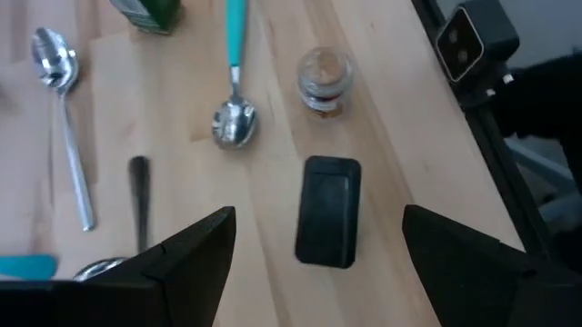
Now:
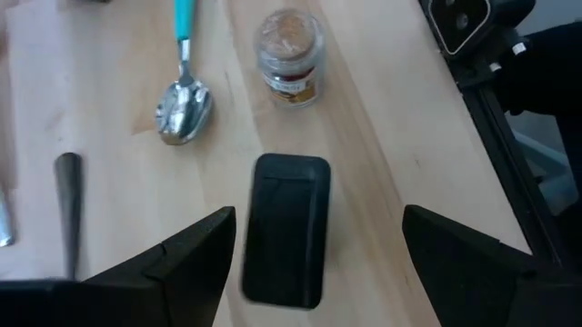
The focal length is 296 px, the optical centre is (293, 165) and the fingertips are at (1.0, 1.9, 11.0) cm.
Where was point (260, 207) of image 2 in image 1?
[309, 195]
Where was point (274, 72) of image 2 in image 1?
[312, 94]
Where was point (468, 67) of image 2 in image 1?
[469, 92]
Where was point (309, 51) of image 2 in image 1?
[341, 79]
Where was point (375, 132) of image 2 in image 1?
[391, 142]
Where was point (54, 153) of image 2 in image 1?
[127, 156]
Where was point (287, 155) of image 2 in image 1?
[328, 157]
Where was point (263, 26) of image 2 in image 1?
[306, 59]
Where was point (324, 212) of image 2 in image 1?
[356, 200]
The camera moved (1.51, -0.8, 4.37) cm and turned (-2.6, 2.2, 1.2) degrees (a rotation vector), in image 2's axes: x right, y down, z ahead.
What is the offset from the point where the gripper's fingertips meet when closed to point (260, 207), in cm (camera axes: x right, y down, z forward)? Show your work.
In image 1: (309, 195)
Lens distortion: small
Corrected for the turn = (309, 195) rotated by (2.6, -2.2, -1.2) degrees = (298, 181)
Parallax in x = 298 − 260 = 38 px
Pixels from centre = 298 − 293 = 5 px
Depth = (focal length × move right − pixels from centre × move ahead) ÷ parallax = (296 × 1.51 − 5 × 4.37) ÷ 38 = (446.96 − 21.85) ÷ 38 = 425.11 ÷ 38 = 11.2 cm
Right of the camera = (x − centre x) × depth ÷ focal length = (260 − 293) × 11.2 ÷ 296 = -1.2 cm
Down from the camera = (y − centre y) × depth ÷ focal length = (207 − 165) × 11.2 ÷ 296 = 1.6 cm
Offset = (right, down, depth) − fingertips = (-1.2, 1.6, 11.2) − (1.0, 1.9, 11.0) = (-2.2, -0.3, 0.2) cm
Between the fingers? maybe
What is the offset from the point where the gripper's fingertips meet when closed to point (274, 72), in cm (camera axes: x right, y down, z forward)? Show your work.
In image 1: (312, 94)
Lens distortion: small
Corrected for the turn = (312, 94) rotated by (2.6, -2.2, -1.2) degrees = (299, 79)
Parallax in x = 299 − 274 = 25 px
Pixels from centre = 299 − 293 = 6 px
Depth = (focal length × move right − pixels from centre × move ahead) ÷ parallax = (296 × 1.51 − 6 × 4.37) ÷ 25 = (446.96 − 26.22) ÷ 25 = 420.74 ÷ 25 = 16.8 cm
Right of the camera = (x − centre x) × depth ÷ focal length = (274 − 293) × 16.8 ÷ 296 = -1.1 cm
Down from the camera = (y − centre y) × depth ÷ focal length = (72 − 165) × 16.8 ÷ 296 = -5.3 cm
Offset = (right, down, depth) − fingertips = (-1.1, -5.3, 16.8) − (1.0, 1.9, 11.0) = (-2.1, -7.2, 5.8) cm
Between the fingers? no
